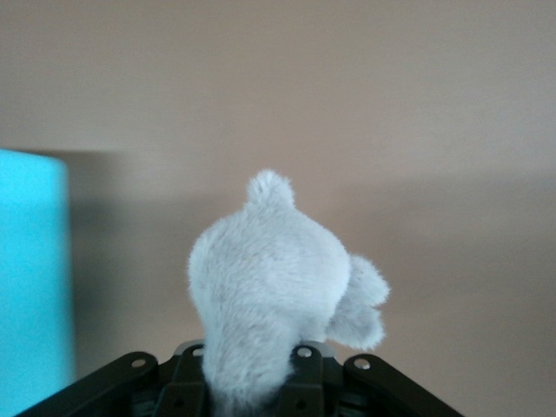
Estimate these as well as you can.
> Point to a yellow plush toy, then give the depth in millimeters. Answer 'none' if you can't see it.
none
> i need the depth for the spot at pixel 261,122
313 mm
